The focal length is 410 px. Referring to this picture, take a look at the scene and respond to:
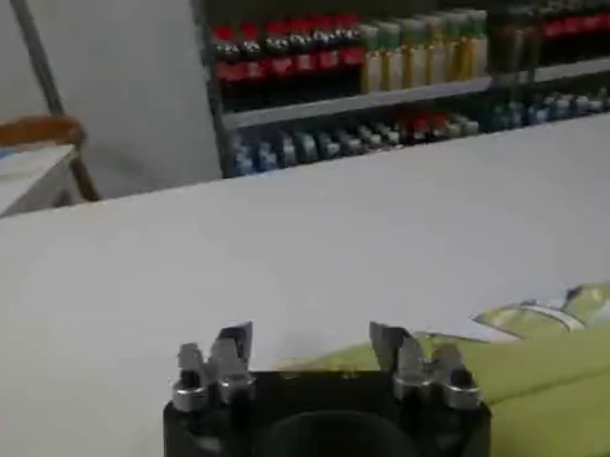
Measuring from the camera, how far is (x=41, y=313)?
0.34 meters

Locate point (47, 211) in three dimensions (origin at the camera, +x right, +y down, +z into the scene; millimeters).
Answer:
(-353, -23, 544)

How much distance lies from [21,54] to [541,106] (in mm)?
1988

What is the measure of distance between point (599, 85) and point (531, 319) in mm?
1891

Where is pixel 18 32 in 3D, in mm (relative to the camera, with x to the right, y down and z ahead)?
(-1092, -744, 1509)

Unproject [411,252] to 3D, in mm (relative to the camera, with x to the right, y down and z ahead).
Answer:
(96, 22, 375)

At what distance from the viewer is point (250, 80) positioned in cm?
123.1

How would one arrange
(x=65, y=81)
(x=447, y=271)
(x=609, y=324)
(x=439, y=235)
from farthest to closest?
(x=65, y=81) → (x=439, y=235) → (x=447, y=271) → (x=609, y=324)

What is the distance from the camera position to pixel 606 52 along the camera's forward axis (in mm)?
1481

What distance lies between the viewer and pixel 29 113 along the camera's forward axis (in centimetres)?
163.7

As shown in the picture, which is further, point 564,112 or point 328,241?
point 564,112

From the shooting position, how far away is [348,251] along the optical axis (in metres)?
0.39

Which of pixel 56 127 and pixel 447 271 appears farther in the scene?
pixel 56 127

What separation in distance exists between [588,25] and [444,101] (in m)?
0.49

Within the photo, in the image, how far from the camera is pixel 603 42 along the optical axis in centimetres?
148.1

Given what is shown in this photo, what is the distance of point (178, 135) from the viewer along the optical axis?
5.887 feet

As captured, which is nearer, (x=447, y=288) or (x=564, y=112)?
(x=447, y=288)

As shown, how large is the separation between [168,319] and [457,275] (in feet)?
0.78

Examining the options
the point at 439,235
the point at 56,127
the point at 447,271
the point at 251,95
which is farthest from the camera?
the point at 56,127

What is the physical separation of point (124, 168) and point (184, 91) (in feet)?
1.46

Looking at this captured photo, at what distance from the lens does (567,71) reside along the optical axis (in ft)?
4.64

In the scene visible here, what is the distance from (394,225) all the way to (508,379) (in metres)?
0.20

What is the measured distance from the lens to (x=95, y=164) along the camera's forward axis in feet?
5.85
